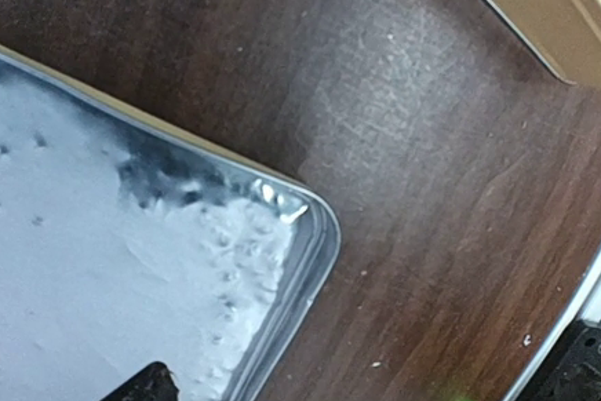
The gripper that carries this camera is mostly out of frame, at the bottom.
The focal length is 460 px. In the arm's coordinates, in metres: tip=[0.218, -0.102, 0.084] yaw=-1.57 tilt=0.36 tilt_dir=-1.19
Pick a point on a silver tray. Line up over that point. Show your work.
Silver tray: pixel (93, 245)
Where the gripper would land: (298, 247)
Error right in the picture ≈ -0.073 m
Error up in the picture ≈ 0.009 m
Picture right, in the arm's axes = (cos(yaw), sin(yaw)) = (cos(-1.57), sin(-1.57)) = (0.001, -1.000)
Picture up, in the arm's axes = (-sin(yaw), cos(yaw)) = (1.000, 0.001)
Move = error right × picture right + error up × picture up = -0.073 × (0.001, -1.000) + 0.009 × (1.000, 0.001) = (0.009, 0.073) m
New position = tip + move = (0.218, -0.102) + (0.009, 0.073) = (0.227, -0.029) m
Distance to move = √(0.009² + 0.073²) = 0.074 m
Lined up before moving (within 0.02 m)? 0.074 ≥ 0.02, so no
